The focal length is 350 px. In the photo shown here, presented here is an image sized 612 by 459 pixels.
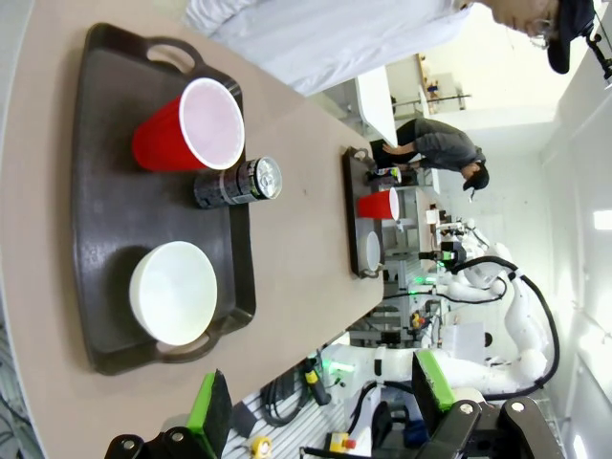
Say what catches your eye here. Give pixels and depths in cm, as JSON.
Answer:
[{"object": "white bowl", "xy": [174, 292], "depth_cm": 37.4}]

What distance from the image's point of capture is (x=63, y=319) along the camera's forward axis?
11.48 inches

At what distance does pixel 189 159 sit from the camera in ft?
1.081

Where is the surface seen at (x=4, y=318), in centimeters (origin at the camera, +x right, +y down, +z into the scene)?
(-27.5, 7.6, 23.3)

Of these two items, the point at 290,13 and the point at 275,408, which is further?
the point at 275,408

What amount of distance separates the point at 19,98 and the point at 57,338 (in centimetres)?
24.4

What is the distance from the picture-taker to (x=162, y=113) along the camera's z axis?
1.095ft

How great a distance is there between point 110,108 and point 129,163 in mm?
72

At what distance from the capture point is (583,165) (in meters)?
2.761

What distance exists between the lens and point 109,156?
352 mm

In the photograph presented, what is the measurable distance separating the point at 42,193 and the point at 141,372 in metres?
0.240

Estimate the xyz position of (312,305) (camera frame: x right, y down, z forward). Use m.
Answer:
(0.032, 0.162, 0.808)

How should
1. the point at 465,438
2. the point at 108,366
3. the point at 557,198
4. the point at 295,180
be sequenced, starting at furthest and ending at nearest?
the point at 557,198
the point at 295,180
the point at 108,366
the point at 465,438

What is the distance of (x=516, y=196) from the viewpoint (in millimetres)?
4294

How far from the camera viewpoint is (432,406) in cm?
10.2

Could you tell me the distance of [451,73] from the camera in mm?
4283

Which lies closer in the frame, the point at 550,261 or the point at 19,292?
the point at 19,292

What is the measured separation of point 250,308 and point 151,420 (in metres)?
0.228
